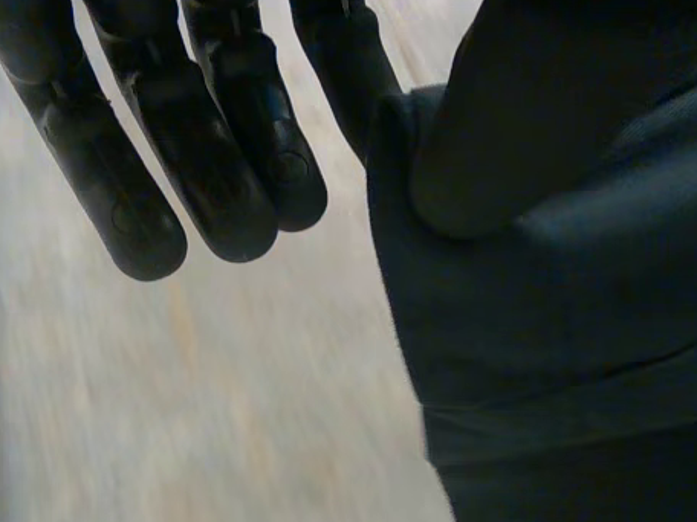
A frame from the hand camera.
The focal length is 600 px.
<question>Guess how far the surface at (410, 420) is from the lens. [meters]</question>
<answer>0.575</answer>
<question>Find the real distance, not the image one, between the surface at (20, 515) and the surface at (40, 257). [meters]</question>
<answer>0.270</answer>
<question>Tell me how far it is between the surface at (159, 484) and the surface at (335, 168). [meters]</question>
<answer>0.376</answer>
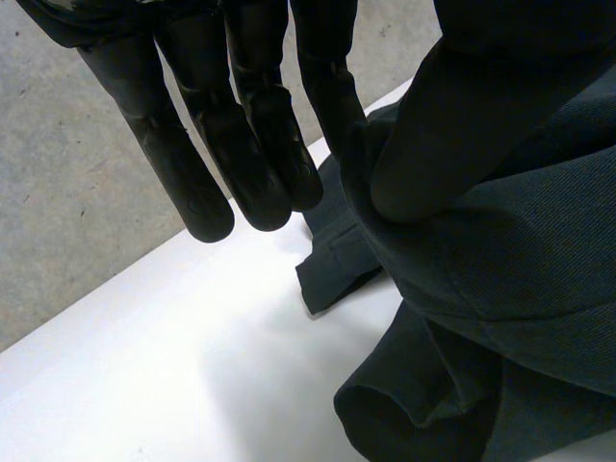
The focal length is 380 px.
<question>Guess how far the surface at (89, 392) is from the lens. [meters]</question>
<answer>0.313</answer>
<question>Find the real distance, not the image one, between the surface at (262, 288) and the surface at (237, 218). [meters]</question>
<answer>0.219</answer>
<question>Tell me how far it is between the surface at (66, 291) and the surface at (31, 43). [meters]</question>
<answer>0.325</answer>
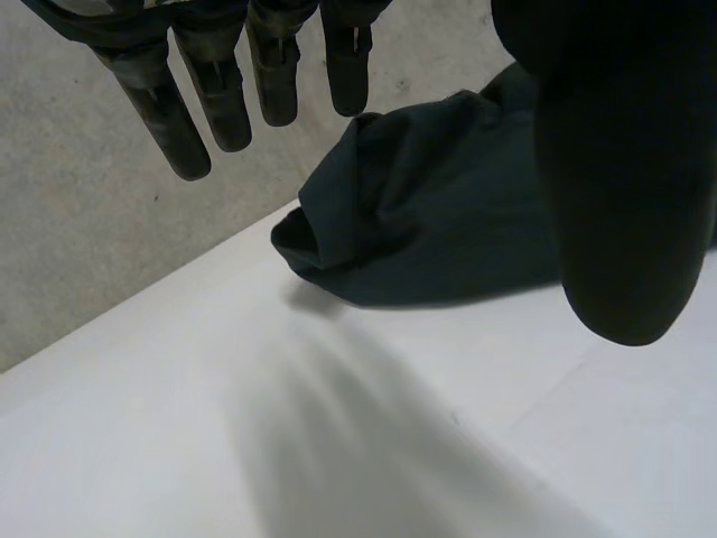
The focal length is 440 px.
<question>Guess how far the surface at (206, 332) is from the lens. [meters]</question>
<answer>0.400</answer>
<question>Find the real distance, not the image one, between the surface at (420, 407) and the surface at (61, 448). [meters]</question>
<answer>0.287</answer>
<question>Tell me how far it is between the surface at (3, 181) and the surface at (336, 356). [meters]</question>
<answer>0.496</answer>
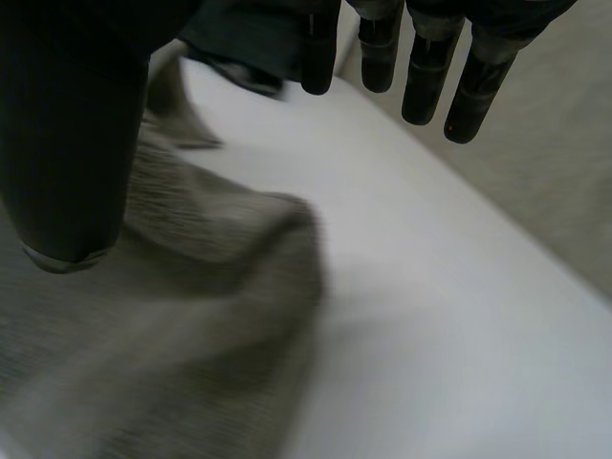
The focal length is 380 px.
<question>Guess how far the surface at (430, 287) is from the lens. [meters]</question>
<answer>0.338</answer>
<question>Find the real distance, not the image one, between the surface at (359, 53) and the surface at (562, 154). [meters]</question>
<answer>0.489</answer>
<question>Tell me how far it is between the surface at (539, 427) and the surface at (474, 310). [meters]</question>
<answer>0.103</answer>
